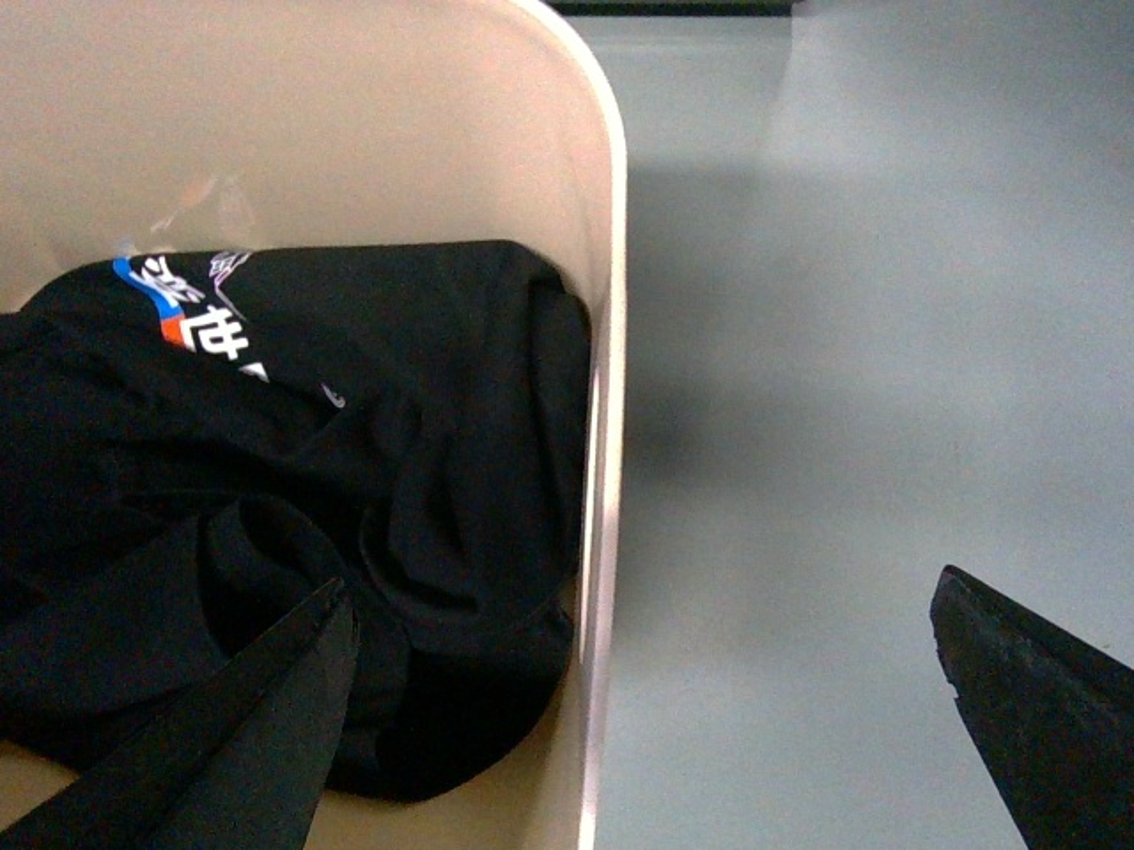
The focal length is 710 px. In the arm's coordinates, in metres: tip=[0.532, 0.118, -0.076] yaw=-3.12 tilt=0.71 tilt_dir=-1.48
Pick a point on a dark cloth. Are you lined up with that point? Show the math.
Dark cloth: at (238, 429)
Going straight down, the gripper lands at: (618, 582)
Error right in the image ≈ -0.170 m
Error up in the image ≈ 0.061 m
Image right, in the arm's axes = (cos(yaw), sin(yaw)) = (cos(-3.12), sin(-3.12)) = (-1.000, -0.022)
Image up, in the arm's axes = (-sin(yaw), cos(yaw)) = (0.022, -1.000)
Move = error right × image right + error up × image up = -0.170 × (-1.000, -0.022) + 0.061 × (0.022, -1.000) = (0.171, -0.057) m
New position = tip + move = (0.532, 0.118) + (0.171, -0.057) = (0.703, 0.061) m
Distance to move = √(0.171² + (-0.057)²) = 0.180 m
Lined up (within 0.02 m)? 0.180 ≥ 0.02, so no
